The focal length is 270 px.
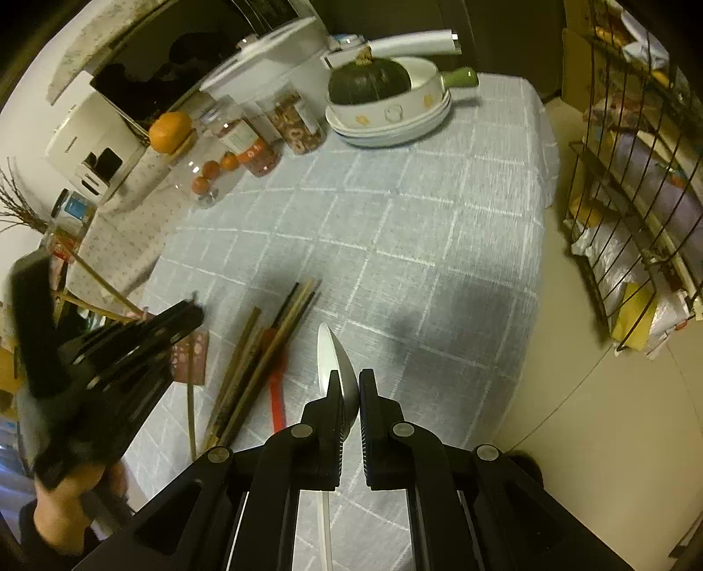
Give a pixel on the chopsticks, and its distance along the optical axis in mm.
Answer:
[259,352], 271 mm

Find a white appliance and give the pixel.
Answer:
(273, 57)

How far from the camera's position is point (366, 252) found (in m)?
0.262

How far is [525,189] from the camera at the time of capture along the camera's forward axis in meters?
0.213

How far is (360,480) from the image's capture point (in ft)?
0.634

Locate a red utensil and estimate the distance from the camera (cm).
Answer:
(277, 400), 24.6 cm

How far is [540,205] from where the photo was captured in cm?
20.6

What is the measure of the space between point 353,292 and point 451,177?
162 millimetres

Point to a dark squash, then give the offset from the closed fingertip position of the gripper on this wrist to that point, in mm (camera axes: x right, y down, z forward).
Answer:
(369, 81), offset (17, -289, 93)

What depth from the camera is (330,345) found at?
13.3 cm

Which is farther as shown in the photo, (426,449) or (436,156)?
(436,156)

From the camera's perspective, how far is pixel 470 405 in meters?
0.183

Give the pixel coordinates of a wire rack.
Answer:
(637, 198)

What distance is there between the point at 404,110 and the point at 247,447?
0.401 m

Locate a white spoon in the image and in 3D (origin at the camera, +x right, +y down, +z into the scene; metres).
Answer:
(336, 365), at (-0.008, 0.026, 0.125)

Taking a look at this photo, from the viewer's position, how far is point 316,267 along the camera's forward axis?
0.280 metres

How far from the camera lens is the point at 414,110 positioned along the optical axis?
238mm

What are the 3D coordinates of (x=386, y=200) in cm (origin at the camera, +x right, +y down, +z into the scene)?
(3.6, -11.7, 27.2)

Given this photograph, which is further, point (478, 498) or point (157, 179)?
point (157, 179)

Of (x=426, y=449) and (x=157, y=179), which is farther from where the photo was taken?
(x=157, y=179)

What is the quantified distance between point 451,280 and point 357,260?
9.3 centimetres

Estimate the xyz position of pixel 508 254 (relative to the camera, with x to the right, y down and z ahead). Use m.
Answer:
(0.135, -0.048, 0.206)

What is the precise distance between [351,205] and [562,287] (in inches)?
16.22
